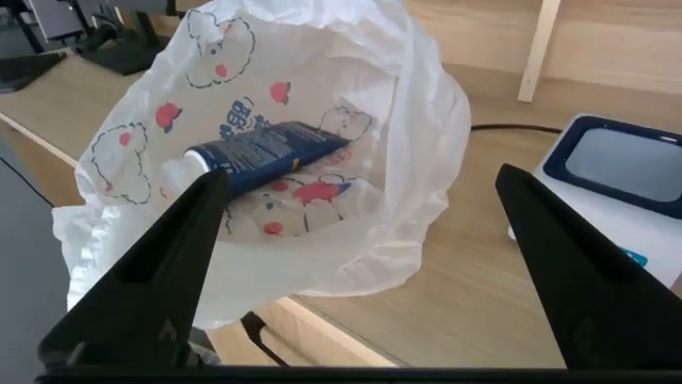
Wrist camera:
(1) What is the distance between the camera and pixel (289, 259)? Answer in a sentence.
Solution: From the look of it, pixel (289, 259) is 20.1 centimeters from the camera.
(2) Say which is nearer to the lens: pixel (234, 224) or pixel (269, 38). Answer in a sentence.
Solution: Of the two, pixel (234, 224) and pixel (269, 38), the one nearest the camera is pixel (234, 224).
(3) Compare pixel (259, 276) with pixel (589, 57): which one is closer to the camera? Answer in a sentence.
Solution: Comparing pixel (259, 276) with pixel (589, 57), the nearer to the camera is pixel (259, 276).
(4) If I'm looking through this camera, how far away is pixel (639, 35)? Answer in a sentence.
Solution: Pixel (639, 35) sits 41.0 centimeters from the camera.
